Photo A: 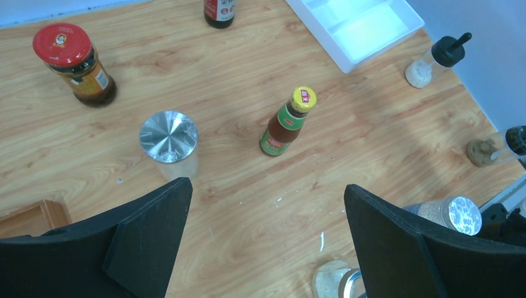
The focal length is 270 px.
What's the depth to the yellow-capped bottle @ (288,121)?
The camera is 38.0cm from the yellow-capped bottle @ (288,121).
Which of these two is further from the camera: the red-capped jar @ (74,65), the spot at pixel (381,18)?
Looks like the spot at pixel (381,18).
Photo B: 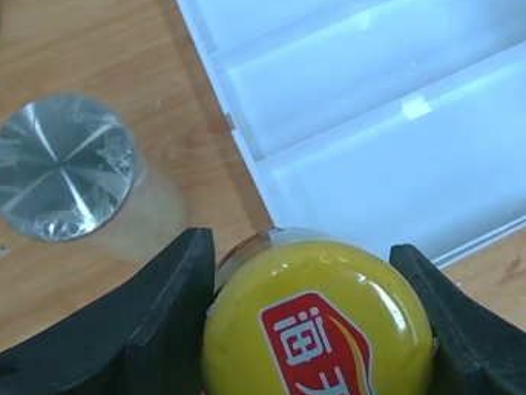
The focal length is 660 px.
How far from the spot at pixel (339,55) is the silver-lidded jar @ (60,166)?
Estimated: 23.2cm.
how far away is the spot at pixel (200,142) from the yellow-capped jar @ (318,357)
It's about 37.8cm.
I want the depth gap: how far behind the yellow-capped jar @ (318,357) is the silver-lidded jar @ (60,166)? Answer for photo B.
About 21.1cm further away.
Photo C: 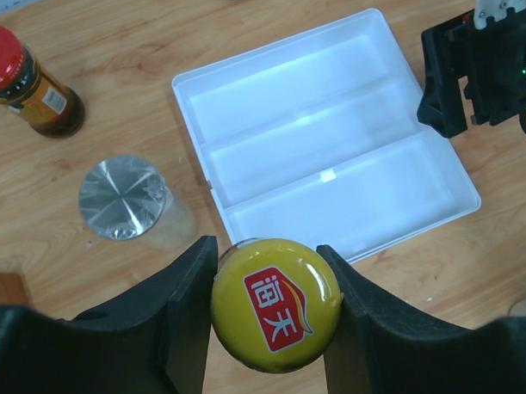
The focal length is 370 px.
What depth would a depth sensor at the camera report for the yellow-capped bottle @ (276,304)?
Maybe 9.2cm.
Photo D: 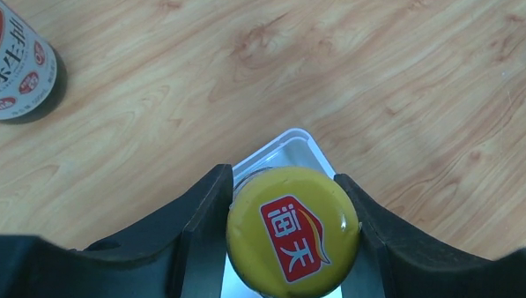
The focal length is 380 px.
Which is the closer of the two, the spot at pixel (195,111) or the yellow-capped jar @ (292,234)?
That's the yellow-capped jar @ (292,234).
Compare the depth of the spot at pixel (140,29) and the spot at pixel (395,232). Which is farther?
the spot at pixel (140,29)
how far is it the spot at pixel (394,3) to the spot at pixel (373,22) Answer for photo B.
Roughly 2.1cm.
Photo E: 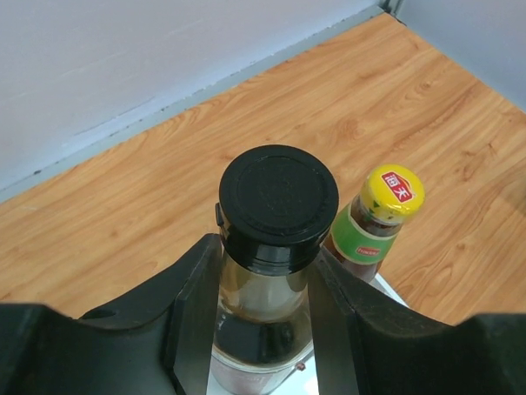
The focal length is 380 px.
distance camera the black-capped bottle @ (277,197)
Looks like 10.2cm.
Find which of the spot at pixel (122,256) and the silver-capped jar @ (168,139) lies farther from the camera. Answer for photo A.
Looks like the silver-capped jar @ (168,139).
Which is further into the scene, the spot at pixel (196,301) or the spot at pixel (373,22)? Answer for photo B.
The more distant is the spot at pixel (373,22).
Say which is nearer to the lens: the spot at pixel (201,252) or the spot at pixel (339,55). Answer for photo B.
Going with the spot at pixel (201,252).
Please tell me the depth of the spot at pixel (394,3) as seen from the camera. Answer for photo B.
Looks like 46.8cm.
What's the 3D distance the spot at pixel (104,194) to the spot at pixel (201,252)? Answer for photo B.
About 18.1cm, straight-line.
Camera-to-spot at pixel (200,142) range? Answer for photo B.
It's 46.3cm away.
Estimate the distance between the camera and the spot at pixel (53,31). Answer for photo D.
About 28.4cm from the camera.
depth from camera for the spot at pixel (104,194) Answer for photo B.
About 30.2cm.
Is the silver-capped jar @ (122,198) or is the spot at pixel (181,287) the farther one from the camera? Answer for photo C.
I think the silver-capped jar @ (122,198).
